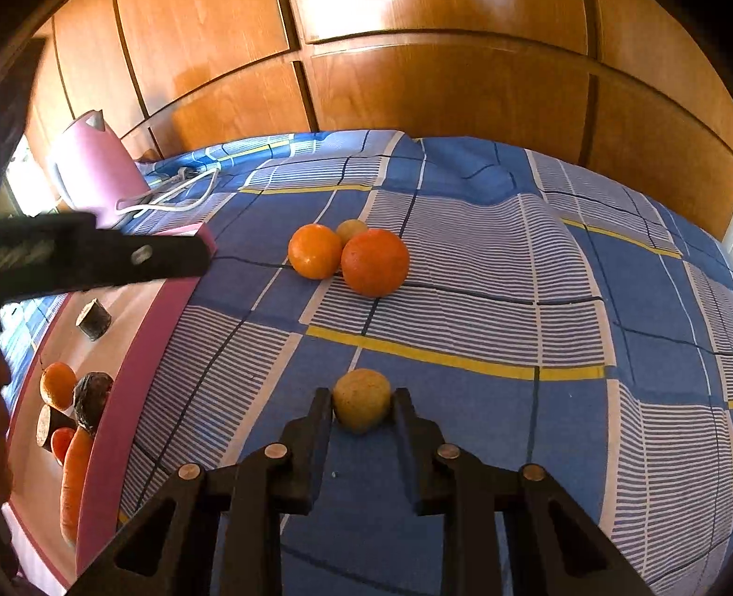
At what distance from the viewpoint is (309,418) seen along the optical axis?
0.307ft

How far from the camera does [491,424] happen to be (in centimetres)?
11.0

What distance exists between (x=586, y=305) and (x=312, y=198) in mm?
244

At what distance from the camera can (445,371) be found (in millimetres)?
133

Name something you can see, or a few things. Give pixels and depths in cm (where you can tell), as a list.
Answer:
- tray [148, 320]: 14.2 cm
- small yellow fruit [361, 399]: 10.8 cm
- carrot [75, 480]
- dark fruit [92, 399]
- pink kettle [94, 173]

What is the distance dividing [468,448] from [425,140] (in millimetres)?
339

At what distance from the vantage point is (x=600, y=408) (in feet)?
0.299

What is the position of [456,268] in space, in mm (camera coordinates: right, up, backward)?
(57, 19, -177)

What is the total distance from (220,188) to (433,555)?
1.336ft

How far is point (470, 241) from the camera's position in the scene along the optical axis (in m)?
0.193

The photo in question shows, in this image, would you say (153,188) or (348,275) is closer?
(348,275)

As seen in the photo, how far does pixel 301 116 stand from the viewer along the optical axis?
36.2cm

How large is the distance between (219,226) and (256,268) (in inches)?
3.78

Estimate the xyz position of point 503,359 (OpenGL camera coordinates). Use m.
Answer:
(0.069, -0.030, -0.131)

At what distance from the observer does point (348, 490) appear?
98 mm

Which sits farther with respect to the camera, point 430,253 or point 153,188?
point 153,188

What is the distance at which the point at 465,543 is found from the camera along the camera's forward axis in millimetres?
40

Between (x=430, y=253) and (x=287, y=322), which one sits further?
(x=430, y=253)
